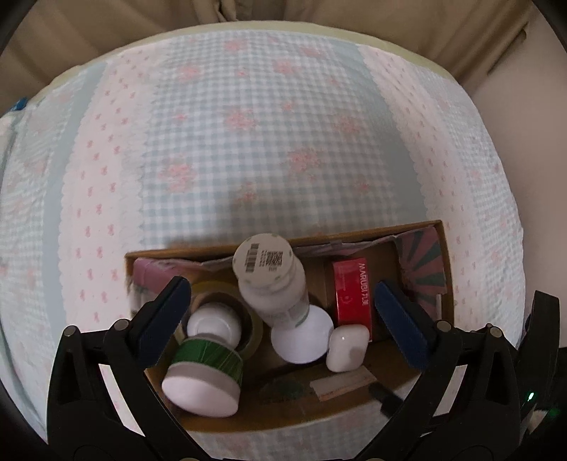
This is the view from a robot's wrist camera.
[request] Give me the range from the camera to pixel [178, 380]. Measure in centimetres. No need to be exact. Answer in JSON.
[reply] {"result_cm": 11}
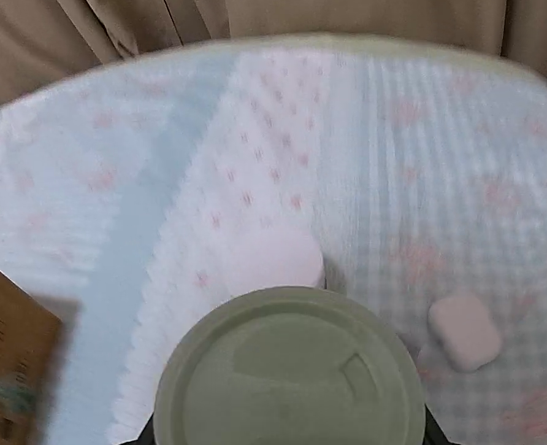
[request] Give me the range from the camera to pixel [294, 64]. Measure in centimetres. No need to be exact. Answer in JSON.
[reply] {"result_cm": 51}
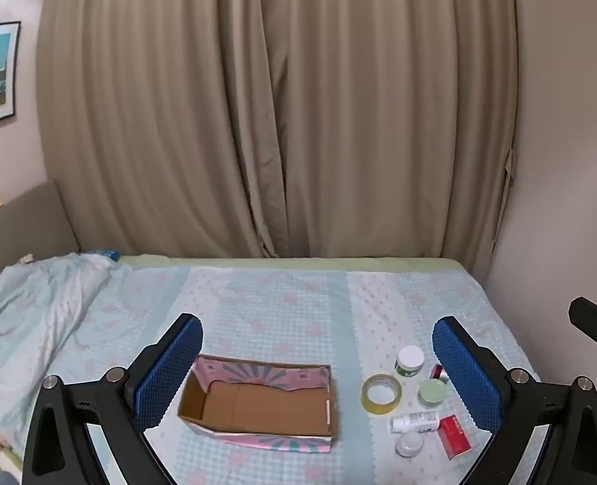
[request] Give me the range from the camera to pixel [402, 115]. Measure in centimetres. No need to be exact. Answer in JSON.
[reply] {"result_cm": 79}
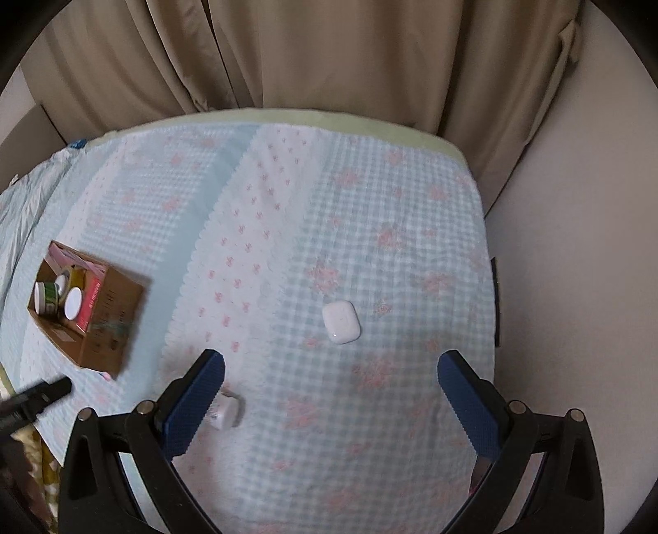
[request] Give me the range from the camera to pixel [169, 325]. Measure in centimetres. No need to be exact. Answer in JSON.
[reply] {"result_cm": 33}
